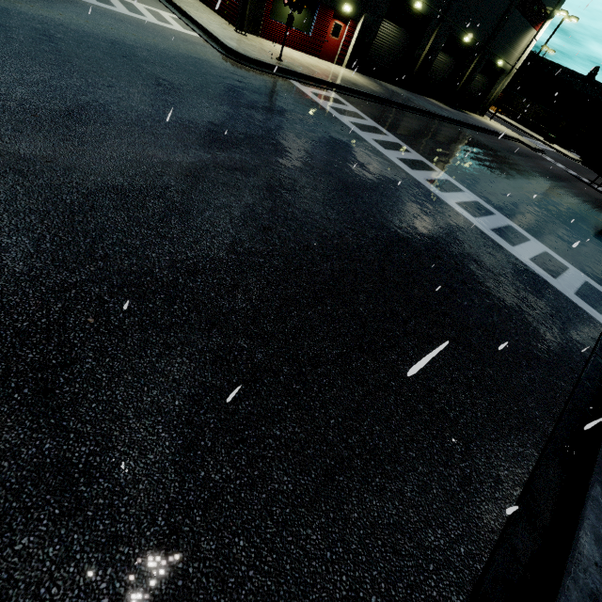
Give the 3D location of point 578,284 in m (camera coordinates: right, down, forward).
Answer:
(8.12, -0.48, 8.80)

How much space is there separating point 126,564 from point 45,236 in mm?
3368

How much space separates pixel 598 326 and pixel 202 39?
17.3 m

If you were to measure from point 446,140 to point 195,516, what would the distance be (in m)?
20.7

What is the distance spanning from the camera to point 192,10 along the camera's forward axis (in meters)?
14.9

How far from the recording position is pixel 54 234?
349cm

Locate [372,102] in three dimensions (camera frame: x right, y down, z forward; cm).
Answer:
(404, -1133, 1714)

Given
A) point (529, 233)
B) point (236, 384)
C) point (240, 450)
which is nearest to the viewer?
point (240, 450)

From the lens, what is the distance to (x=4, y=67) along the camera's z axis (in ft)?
18.3

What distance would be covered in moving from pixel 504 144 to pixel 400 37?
13.1 meters

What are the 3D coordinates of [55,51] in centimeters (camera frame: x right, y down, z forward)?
(-557, -566, 682)

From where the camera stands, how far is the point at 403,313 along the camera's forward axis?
15.9 ft

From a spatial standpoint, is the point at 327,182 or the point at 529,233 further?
the point at 529,233

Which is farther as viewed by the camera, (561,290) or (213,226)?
(561,290)

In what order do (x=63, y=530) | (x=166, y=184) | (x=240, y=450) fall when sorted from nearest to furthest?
(x=63, y=530) → (x=240, y=450) → (x=166, y=184)

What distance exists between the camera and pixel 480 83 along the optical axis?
105ft

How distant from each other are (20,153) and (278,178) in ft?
13.8

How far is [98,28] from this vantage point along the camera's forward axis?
891 centimetres

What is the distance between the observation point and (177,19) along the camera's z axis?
13.6 m

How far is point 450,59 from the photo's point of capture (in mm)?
26906

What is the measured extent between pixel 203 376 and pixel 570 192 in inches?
1116

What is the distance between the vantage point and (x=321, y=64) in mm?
18156
